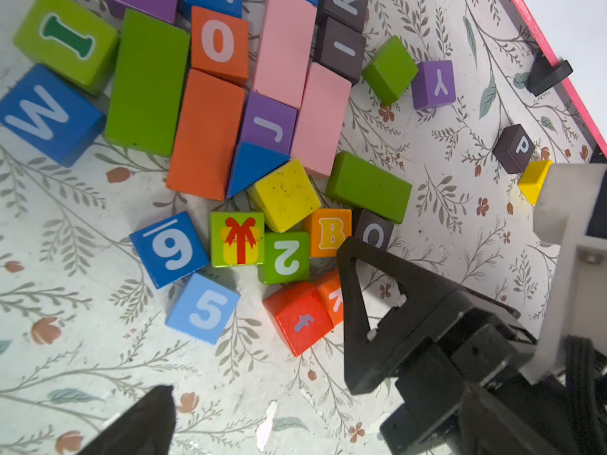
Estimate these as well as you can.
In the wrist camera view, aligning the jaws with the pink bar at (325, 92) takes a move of zero centimetres right and eight centimetres up.
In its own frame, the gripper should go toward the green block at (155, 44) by eight centimetres left and ten centimetres up.
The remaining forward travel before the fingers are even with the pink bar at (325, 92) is fourteen centimetres.
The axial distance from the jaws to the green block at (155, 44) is eleven centimetres.
